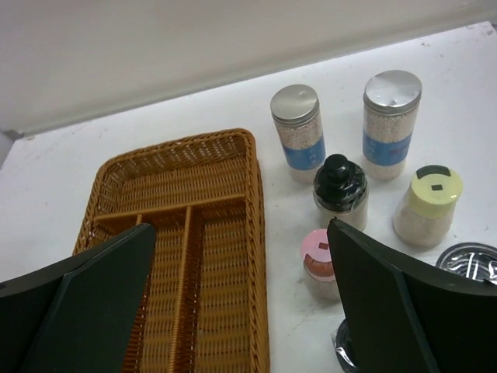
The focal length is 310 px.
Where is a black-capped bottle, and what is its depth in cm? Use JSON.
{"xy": [340, 183], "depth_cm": 33.0}
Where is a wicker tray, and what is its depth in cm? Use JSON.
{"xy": [194, 186], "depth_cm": 52.5}
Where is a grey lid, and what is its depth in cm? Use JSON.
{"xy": [392, 92], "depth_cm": 32.9}
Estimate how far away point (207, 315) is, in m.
0.407
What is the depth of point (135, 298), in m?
0.125
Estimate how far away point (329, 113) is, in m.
0.533
